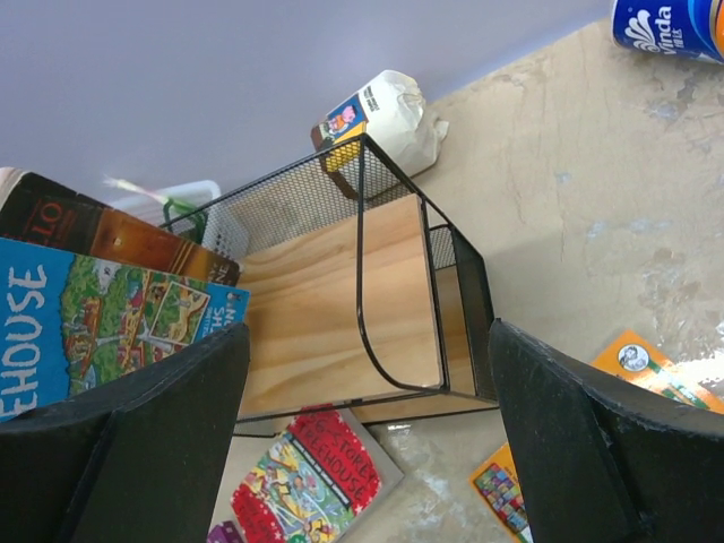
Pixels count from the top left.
Depth reading at pixel <620, 424> (metres)? Tell me briefly.
=> Its depth is about 0.071 metres.
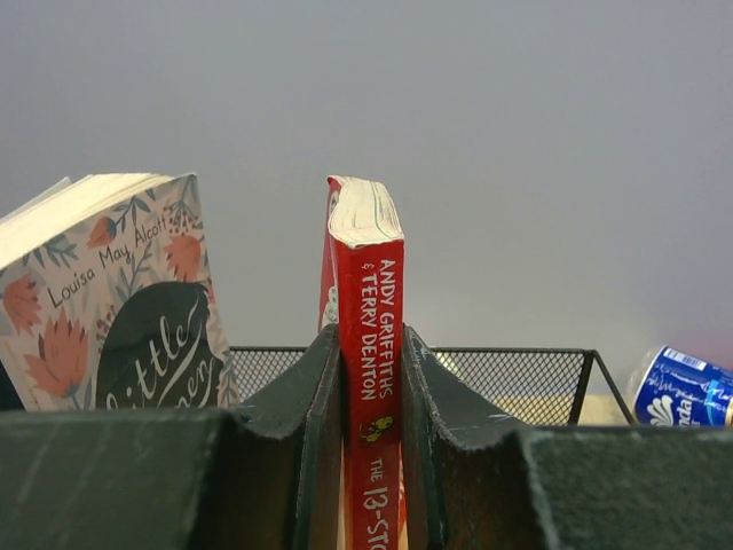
Depth reading at pixel <392, 221> (metres)? Tell me briefly.
=> Its depth is about 0.127 metres.
